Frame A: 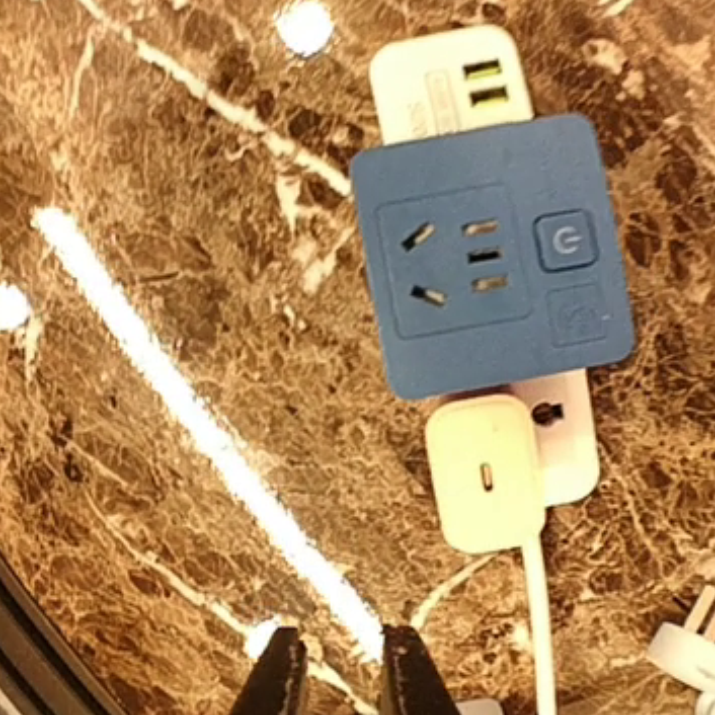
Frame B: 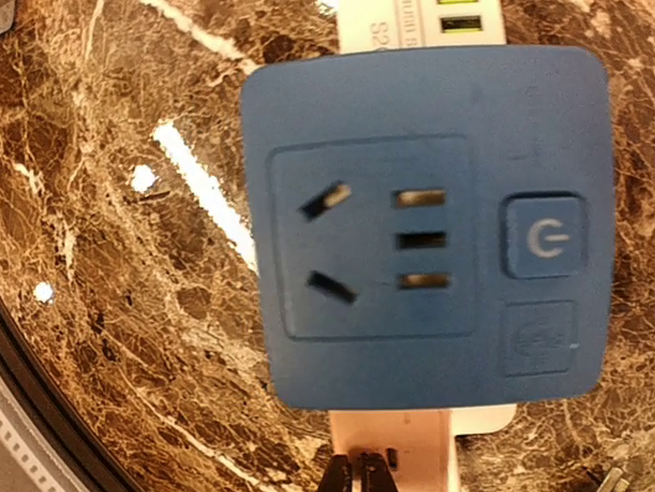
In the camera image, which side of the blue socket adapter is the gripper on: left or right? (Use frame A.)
left
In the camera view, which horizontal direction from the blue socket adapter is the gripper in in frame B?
left
